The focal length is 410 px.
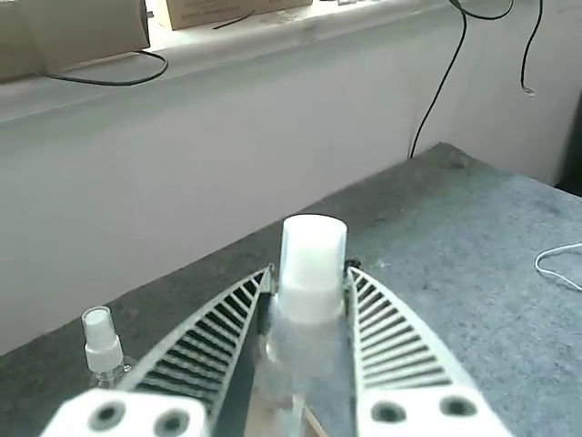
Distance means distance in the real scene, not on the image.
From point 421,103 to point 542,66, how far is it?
354mm

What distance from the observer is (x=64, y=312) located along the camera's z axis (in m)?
0.461

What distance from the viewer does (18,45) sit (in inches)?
11.72

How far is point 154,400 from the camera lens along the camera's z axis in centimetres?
7.8

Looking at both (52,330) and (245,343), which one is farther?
(52,330)

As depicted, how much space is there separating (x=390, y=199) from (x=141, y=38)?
408mm

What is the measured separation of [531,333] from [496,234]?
0.522ft

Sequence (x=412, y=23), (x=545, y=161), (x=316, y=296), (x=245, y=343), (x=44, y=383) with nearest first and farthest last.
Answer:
(x=245, y=343) < (x=316, y=296) < (x=44, y=383) < (x=412, y=23) < (x=545, y=161)

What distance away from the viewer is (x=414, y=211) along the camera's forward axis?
586 mm

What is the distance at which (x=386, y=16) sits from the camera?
0.522 m

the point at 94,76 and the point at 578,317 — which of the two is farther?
the point at 578,317

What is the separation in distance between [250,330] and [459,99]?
0.719 metres

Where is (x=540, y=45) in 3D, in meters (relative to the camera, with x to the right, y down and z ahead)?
(0.482, -0.333, 0.790)

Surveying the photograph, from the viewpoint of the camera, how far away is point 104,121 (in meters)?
0.399

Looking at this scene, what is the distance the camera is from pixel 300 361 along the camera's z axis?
0.134 meters

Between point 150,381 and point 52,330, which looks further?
point 52,330

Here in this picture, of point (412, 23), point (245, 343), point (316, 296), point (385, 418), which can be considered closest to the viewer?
point (385, 418)

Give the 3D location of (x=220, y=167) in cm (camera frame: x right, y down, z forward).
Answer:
(-8.5, -6.2, 49.8)

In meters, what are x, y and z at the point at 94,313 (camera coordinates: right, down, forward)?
(-0.131, 0.063, 0.275)

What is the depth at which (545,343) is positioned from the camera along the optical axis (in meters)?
0.394

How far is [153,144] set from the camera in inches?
17.20

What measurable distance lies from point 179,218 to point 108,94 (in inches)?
6.49

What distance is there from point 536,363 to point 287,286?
1.168 ft
